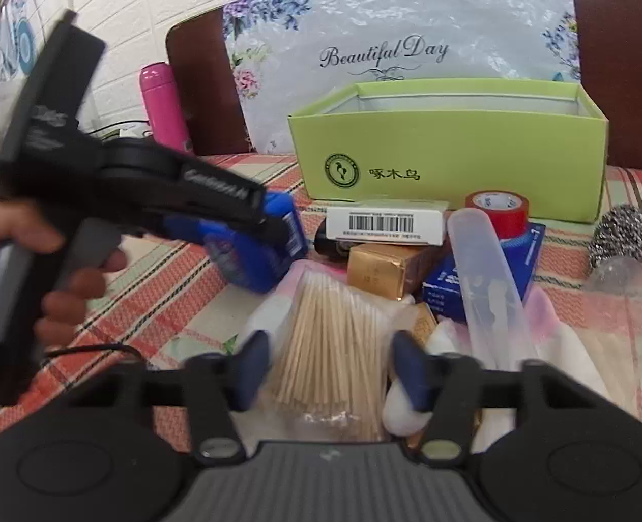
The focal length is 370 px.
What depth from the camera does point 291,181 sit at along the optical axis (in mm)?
427

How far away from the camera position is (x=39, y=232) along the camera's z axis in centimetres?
14.2

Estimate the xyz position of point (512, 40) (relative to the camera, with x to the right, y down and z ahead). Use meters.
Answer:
(0.211, -0.242, 0.327)

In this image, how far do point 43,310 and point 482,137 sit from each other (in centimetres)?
30.8

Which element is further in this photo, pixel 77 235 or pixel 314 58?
pixel 314 58

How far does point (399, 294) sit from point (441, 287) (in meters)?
0.03

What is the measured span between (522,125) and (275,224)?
19.2 cm

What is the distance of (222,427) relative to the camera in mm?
64

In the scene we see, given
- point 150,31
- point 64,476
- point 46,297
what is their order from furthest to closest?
point 150,31 > point 46,297 > point 64,476

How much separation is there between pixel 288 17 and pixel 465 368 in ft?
1.66

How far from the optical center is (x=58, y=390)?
20.9cm

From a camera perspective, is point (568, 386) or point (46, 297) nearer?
point (568, 386)

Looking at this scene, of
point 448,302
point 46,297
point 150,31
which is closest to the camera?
point 46,297

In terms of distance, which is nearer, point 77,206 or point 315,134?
point 77,206

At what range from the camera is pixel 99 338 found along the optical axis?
0.25 meters

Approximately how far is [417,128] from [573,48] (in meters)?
0.23

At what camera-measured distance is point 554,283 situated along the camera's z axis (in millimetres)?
215

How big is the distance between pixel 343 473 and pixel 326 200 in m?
0.33

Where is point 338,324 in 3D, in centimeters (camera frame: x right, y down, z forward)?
(0.6, 2.4, 14.3)

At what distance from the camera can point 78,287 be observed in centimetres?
16.7

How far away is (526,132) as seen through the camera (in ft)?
0.78

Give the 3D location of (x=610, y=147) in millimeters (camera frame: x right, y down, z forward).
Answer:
(335, -128, 330)

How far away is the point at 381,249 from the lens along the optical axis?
198 millimetres
